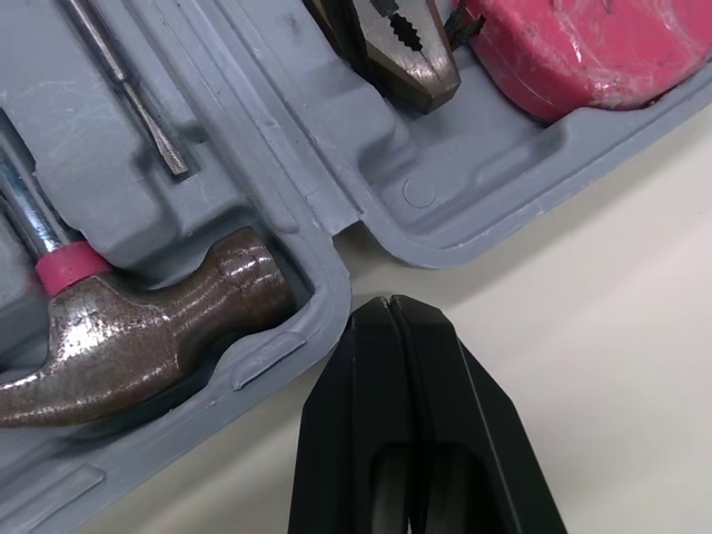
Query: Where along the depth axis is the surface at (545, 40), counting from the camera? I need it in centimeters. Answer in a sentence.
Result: From the viewpoint of this photo, the surface at (545, 40) is 10.1 centimeters away.
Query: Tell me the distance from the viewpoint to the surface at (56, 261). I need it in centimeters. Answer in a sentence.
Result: From the viewpoint of this photo, the surface at (56, 261) is 8.6 centimeters away.
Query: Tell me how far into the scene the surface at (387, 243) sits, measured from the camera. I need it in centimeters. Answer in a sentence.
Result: The estimated depth of the surface at (387, 243) from the camera is 9.4 centimeters.
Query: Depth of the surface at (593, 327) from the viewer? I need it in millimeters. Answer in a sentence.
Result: Relative to the camera, the surface at (593, 327) sits at a depth of 110 millimeters.
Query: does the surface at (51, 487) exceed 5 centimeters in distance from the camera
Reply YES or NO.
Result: YES.
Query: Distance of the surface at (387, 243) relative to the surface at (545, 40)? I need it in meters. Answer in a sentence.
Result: The direct distance between the surface at (545, 40) and the surface at (387, 243) works out to 0.062 meters.
